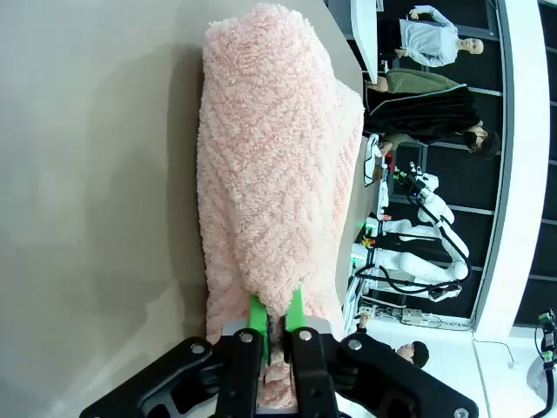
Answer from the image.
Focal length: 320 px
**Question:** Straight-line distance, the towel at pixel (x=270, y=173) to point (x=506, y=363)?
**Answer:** About 483.6 cm

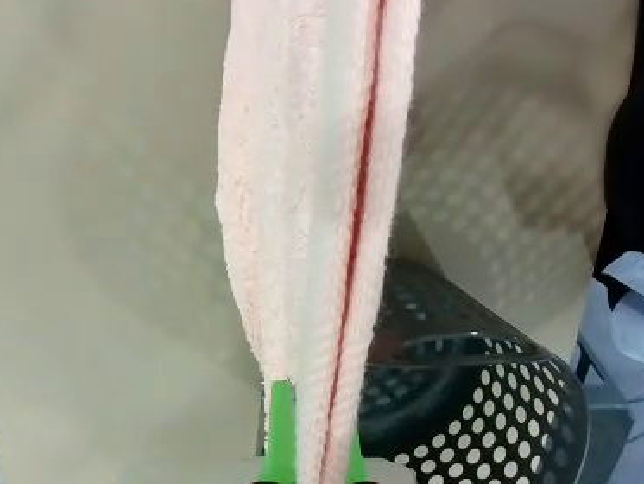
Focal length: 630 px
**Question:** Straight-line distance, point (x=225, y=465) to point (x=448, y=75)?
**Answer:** About 42.8 cm

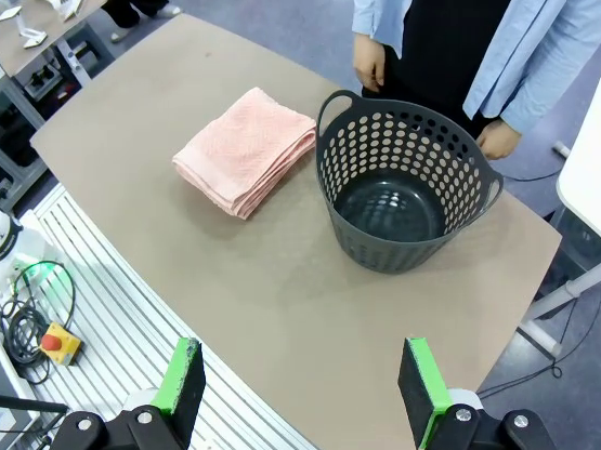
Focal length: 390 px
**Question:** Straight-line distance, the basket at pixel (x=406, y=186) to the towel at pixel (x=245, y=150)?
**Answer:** About 31.4 cm

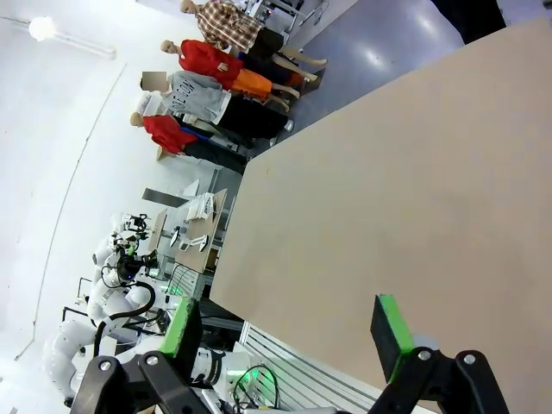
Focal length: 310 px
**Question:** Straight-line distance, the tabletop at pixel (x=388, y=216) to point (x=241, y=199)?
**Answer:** About 79.4 cm

